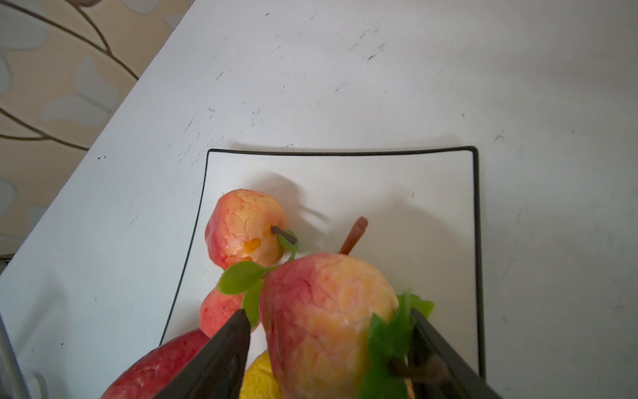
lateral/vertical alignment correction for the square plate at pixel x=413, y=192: Right by 0.06 m; up by 0.02 m
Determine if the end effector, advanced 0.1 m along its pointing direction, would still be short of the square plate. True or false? False
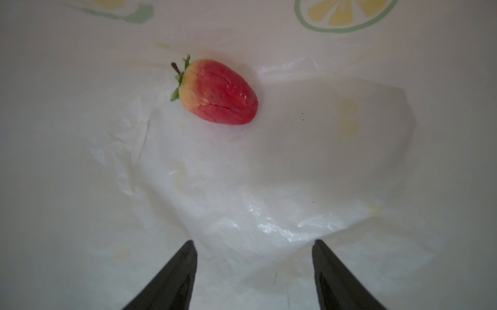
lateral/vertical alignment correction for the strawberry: Left by 0.03 m; up by 0.06 m
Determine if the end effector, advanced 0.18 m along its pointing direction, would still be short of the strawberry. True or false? False
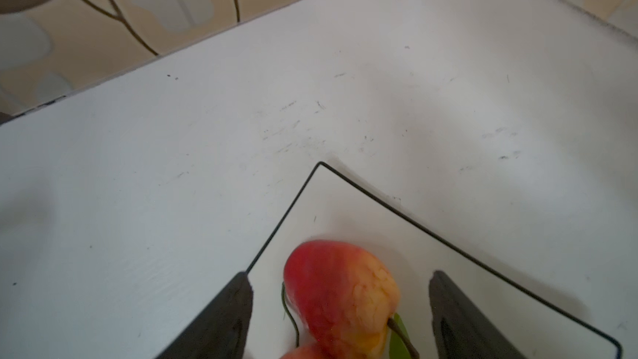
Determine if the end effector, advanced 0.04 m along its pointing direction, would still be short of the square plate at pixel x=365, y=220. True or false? True
